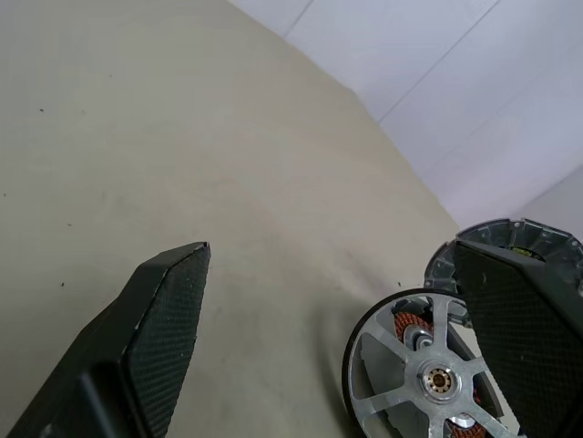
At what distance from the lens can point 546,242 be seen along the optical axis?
0.188 metres

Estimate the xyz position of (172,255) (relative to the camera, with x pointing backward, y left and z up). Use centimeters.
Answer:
(-8.7, 2.8, -0.8)

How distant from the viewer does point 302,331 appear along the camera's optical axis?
196 mm

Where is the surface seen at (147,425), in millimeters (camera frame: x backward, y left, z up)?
(-63, 25, -36)

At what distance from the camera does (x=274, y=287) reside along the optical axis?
0.205 metres

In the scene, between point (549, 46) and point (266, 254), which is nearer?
point (266, 254)

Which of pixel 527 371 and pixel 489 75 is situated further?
pixel 489 75

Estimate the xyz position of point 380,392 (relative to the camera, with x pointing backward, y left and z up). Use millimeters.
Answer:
(-179, -45, -86)

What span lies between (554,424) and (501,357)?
17 mm

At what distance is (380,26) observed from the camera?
667 mm

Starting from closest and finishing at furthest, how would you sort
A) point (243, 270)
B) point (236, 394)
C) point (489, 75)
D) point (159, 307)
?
point (159, 307)
point (236, 394)
point (243, 270)
point (489, 75)

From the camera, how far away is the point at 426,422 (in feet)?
0.546

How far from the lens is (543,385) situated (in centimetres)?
6.5

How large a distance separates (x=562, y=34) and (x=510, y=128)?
0.735 feet

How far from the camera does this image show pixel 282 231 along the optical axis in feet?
0.811

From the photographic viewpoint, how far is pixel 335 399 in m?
0.178

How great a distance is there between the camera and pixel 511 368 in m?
0.075

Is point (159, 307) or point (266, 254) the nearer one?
point (159, 307)

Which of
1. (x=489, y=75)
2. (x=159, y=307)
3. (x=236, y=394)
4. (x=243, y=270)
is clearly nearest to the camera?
(x=159, y=307)

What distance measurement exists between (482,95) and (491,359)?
36.42 inches

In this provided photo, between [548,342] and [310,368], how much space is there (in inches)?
5.28

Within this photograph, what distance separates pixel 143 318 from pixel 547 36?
105.2cm

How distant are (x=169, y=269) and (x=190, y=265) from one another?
13 mm
